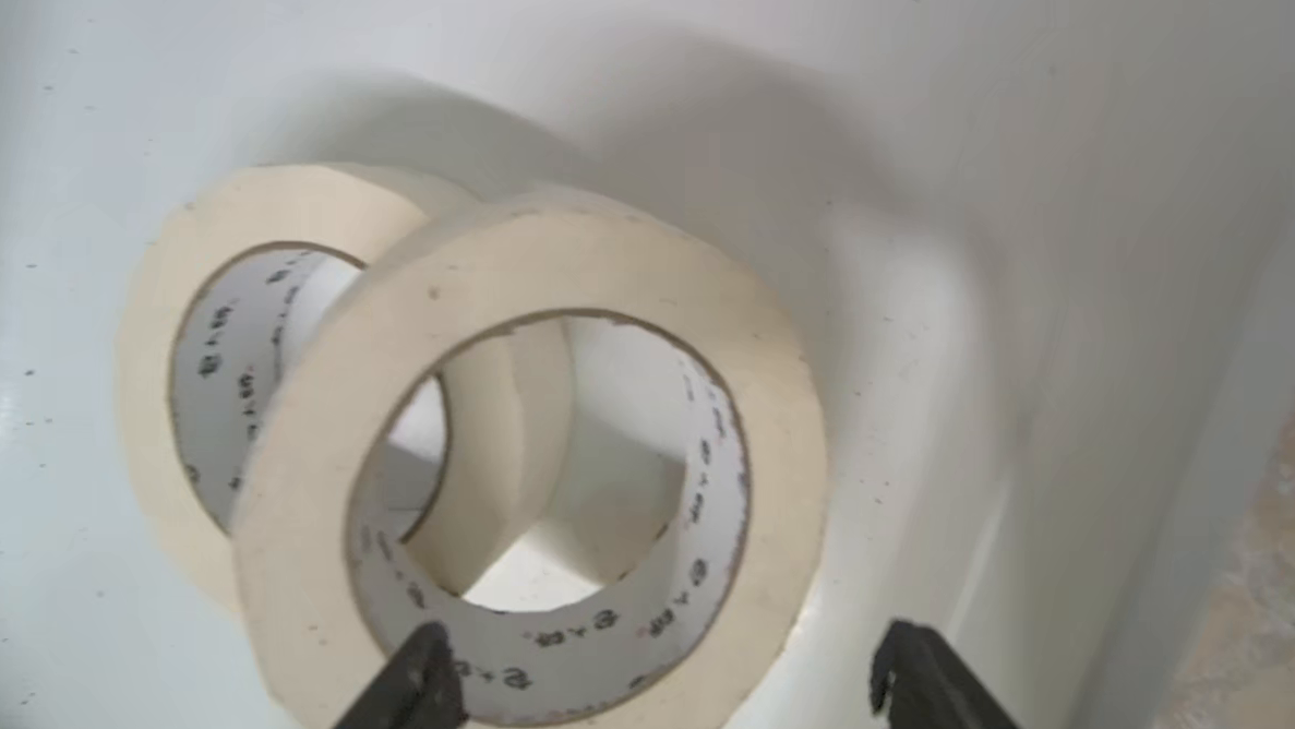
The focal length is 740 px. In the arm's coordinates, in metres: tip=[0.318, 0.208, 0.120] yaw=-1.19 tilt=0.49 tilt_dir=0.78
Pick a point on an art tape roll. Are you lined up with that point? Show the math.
Art tape roll: at (601, 683)
Where the gripper would land: (738, 509)
Error right in the image ≈ -0.029 m
Error up in the image ≈ -0.037 m
Image right, in the arm's axes = (cos(yaw), sin(yaw)) = (cos(-1.19), sin(-1.19)) = (0.372, -0.928)
Image up, in the arm's axes = (-sin(yaw), cos(yaw)) = (0.928, 0.372)
Move = error right * image right + error up * image up = -0.029 * (0.372, -0.928) + (-0.037) * (0.928, 0.372) = (-0.045, 0.013) m
Goal = tip + move = (0.318, 0.208) + (-0.045, 0.013) = (0.273, 0.221) m
Length of the move = sqrt((-0.045)^2 + 0.013^2) = 0.047 m
Lined up (within 0.02 m)? 0.047 >= 0.02, so no
